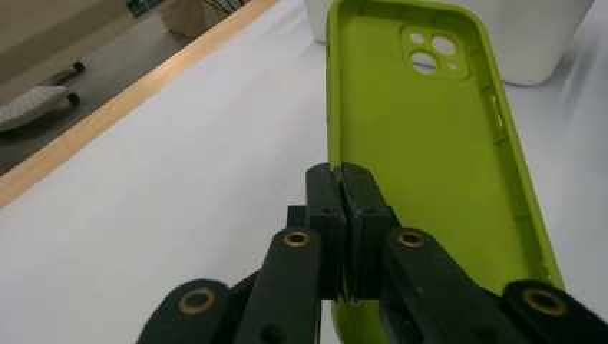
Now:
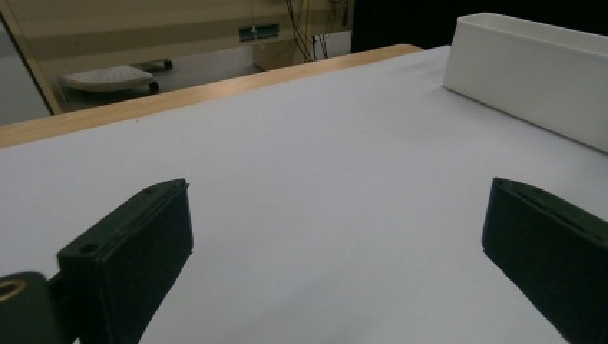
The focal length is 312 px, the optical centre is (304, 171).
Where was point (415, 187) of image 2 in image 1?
[276, 210]
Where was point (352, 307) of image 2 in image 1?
out of view
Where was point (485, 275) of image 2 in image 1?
hidden
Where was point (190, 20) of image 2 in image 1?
[64, 17]
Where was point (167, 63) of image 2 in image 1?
[76, 65]
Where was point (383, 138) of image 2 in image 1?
[246, 148]
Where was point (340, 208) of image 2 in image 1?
[196, 274]
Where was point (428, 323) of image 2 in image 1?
out of view
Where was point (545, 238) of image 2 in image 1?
on the gripper
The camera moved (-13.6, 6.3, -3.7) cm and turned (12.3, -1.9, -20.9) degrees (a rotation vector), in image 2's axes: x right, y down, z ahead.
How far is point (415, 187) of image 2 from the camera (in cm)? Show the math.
Same point in image 1: (276, 210)
Lens distortion: small
With the camera's turn undone = (276, 210) rotated by (-12.3, 1.9, 20.9) degrees = (260, 268)
Parallax in x = 260 - 415 = -155 px
Pixels from centre = 260 - 304 = -44 px
Depth = (focal length * move right - pixels from centre * move ahead) / parallax = (312 * (-13.6) - (-44) * (-3.7)) / (-155) = (-4243.2 - 162.8) / (-155) = -4406 / (-155) = 28.4 cm
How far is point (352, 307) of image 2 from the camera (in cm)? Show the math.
Same point in image 1: out of view, so can't triangulate
Estimated depth ~ 19.1 cm
